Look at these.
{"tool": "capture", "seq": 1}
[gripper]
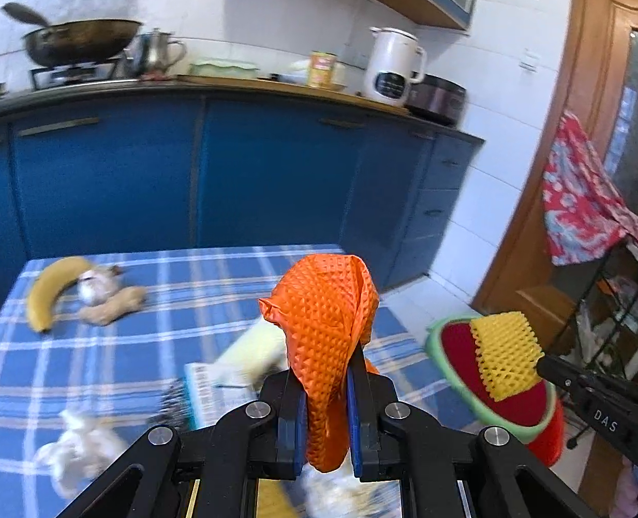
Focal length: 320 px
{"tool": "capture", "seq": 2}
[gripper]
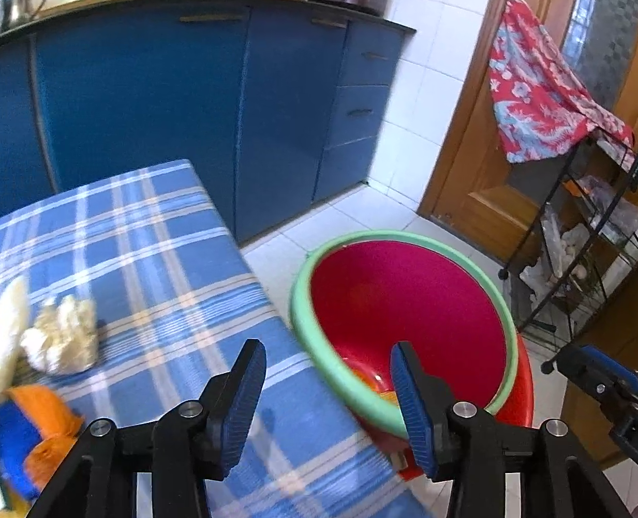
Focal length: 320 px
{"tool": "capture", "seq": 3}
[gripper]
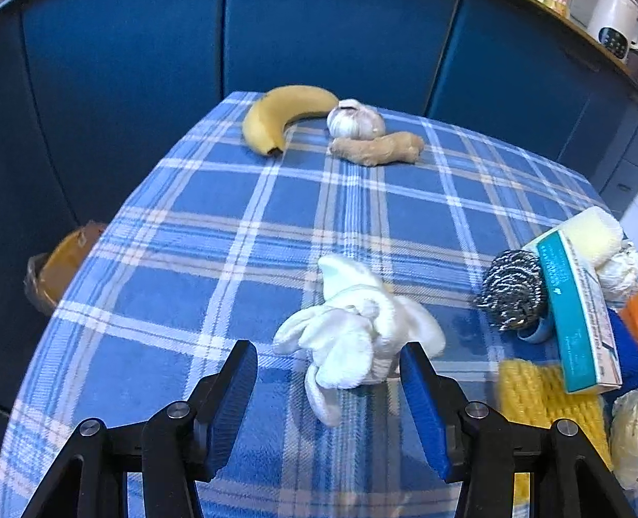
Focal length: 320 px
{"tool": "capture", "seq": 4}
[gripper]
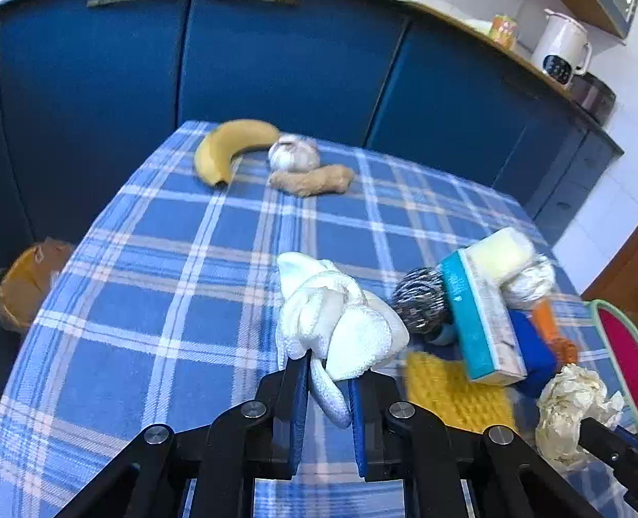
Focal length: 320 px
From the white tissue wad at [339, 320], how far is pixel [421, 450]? roughly 5.4 centimeters
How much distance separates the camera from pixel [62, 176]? Close to 46.0 centimeters.
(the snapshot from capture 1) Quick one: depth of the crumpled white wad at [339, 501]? Looks like 17.3 centimeters.
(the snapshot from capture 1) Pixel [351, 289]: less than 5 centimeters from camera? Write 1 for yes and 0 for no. 0
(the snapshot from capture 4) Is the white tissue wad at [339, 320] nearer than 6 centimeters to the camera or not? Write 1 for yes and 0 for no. 0
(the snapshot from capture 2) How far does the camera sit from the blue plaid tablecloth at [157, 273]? Around 24.3 centimeters.
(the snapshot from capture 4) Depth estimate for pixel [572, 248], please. It's 119.5 centimeters away.
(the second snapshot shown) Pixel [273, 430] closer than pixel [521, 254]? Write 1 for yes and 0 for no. 1
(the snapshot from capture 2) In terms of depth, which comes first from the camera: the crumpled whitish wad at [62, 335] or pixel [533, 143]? The crumpled whitish wad at [62, 335], it seems.
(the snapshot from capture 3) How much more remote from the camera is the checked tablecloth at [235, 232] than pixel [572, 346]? 8.3 centimeters farther.
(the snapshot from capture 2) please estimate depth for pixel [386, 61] It's roughly 103.7 centimeters from the lens.
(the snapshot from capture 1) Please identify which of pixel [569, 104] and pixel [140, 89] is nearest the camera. Pixel [140, 89] is nearer.
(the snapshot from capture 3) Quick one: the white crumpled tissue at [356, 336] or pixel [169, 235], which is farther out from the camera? Pixel [169, 235] is deeper.
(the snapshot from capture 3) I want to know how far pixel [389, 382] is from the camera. Somewhere near 14.1 centimeters.
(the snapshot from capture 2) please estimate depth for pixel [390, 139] 132.1 centimeters or so.
